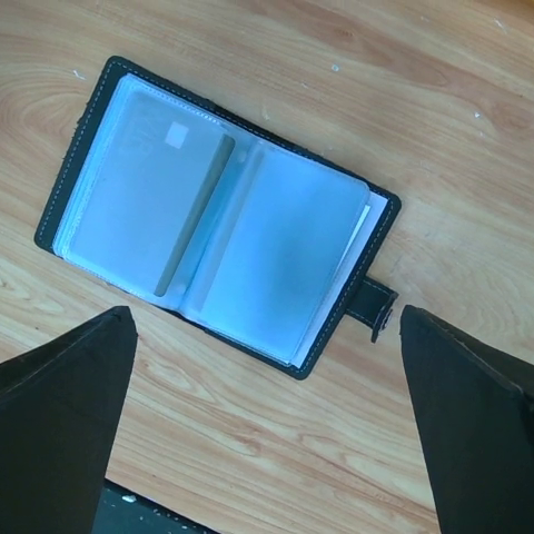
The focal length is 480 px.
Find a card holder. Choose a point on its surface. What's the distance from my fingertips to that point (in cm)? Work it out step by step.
Where the fingertips would meet: at (247, 322), depth ≈ 14.9 cm
Card holder: at (266, 227), depth ≈ 22.9 cm
Ahead = object depth - fingertip depth = 22.9 - 14.9 = 8.0 cm
Right of the fingertips ≈ 0.6 cm
Down from the fingertips ≈ -3.6 cm
Distance = sqrt(ahead^2 + right^2 + down^2) = sqrt(8.0^2 + 0.6^2 + (-3.6)^2) = 8.8 cm
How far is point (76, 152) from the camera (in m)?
0.235
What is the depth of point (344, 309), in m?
0.236
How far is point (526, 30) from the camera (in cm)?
21.2
